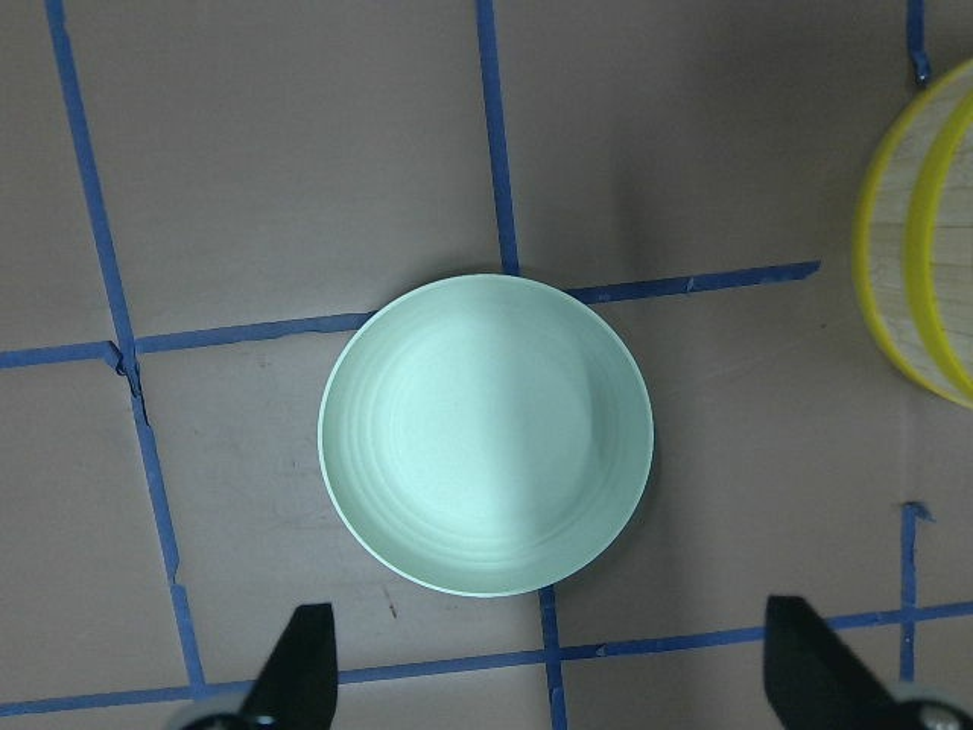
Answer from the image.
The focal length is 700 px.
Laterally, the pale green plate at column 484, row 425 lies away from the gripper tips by 0.019 m to the left.
